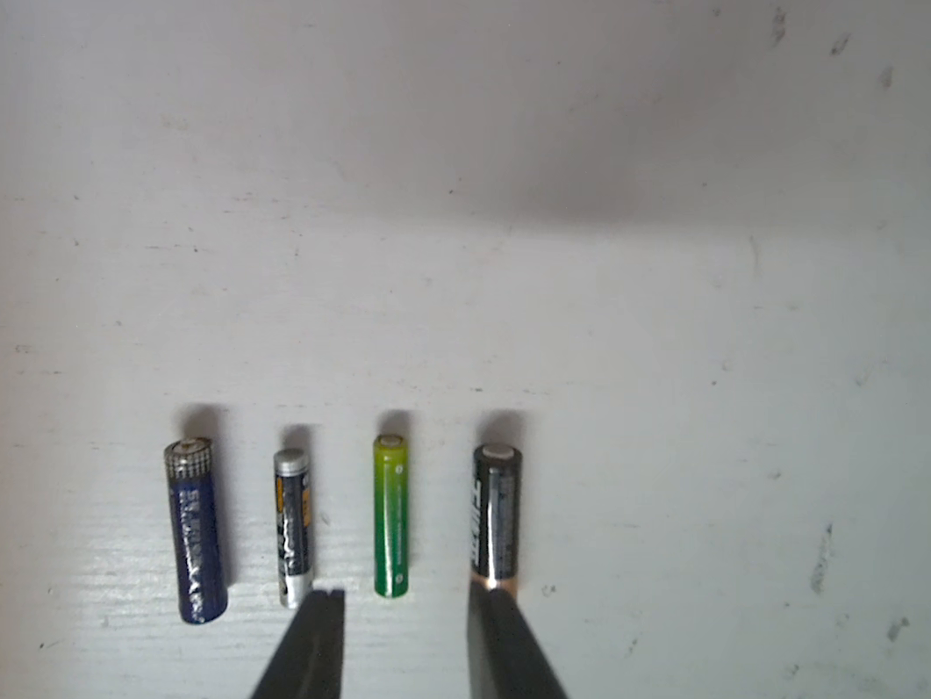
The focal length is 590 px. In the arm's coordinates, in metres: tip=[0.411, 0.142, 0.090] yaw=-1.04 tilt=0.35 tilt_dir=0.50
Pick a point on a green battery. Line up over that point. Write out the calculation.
Green battery: at (390, 446)
Going straight down, the gripper lands at: (397, 448)
Gap right in the image ≈ -0.002 m
Gap up in the image ≈ 0.000 m
Image right, in the arm's axes = (cos(yaw), sin(yaw)) = (cos(-1.04), sin(-1.04)) = (0.506, -0.862)
Image up, in the arm's axes = (-sin(yaw), cos(yaw)) = (0.862, 0.506)
Move = gap right × image right + gap up × image up = -0.002 × (0.506, -0.862) + 0.000 × (0.862, 0.506) = (-0.001, 0.002) m
New position = tip + move = (0.411, 0.142) + (-0.001, 0.002) = (0.410, 0.144) m
Length of the move = √((-0.001)² + 0.002²) = 0.002 m
Lined up before moving (within 0.02 m)? 0.002 < 0.02, so yes
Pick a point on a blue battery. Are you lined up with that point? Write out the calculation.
Blue battery: at (203, 596)
Going straight down, the gripper lands at: (397, 448)
Gap right in the image ≈ -0.054 m
Gap up in the image ≈ -0.039 m
Image right, in the arm's axes = (cos(yaw), sin(yaw)) = (cos(-1.04), sin(-1.04)) = (0.506, -0.862)
Image up, in the arm's axes = (-sin(yaw), cos(yaw)) = (0.862, 0.506)
Move = gap right × image right + gap up × image up = -0.054 × (0.506, -0.862) + (-0.039) × (0.862, 0.506) = (-0.061, 0.027) m
New position = tip + move = (0.411, 0.142) + (-0.061, 0.027) = (0.350, 0.169) m
Length of the move = √((-0.061)² + 0.027²) = 0.067 m
Lined up (within 0.02 m)? 0.067 ≥ 0.02, so no
